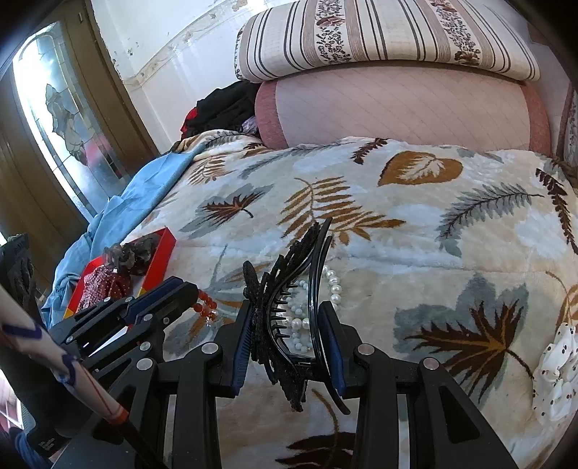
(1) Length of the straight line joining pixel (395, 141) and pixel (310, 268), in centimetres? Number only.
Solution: 40.1
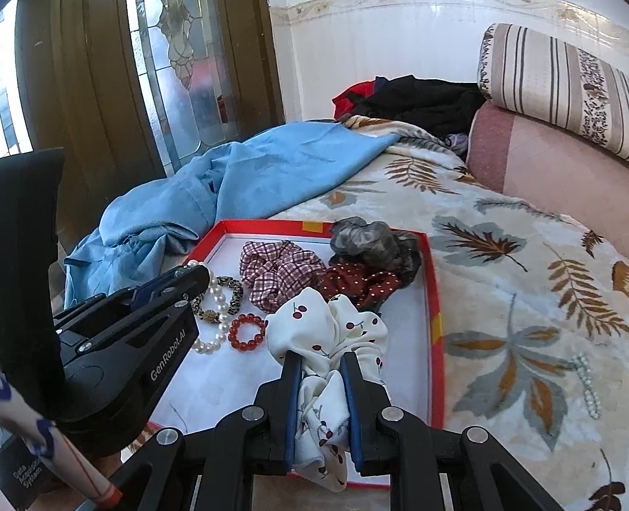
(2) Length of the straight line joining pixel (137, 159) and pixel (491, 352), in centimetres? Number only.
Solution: 106.5
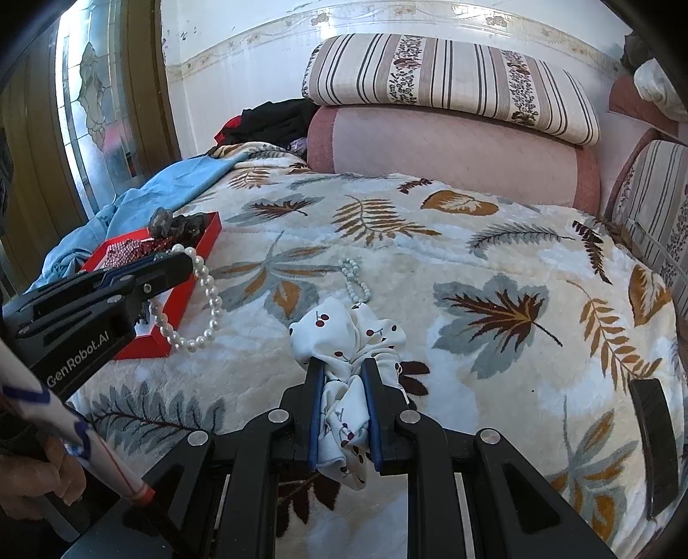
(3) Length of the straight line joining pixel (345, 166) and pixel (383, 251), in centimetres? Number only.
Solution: 41.3
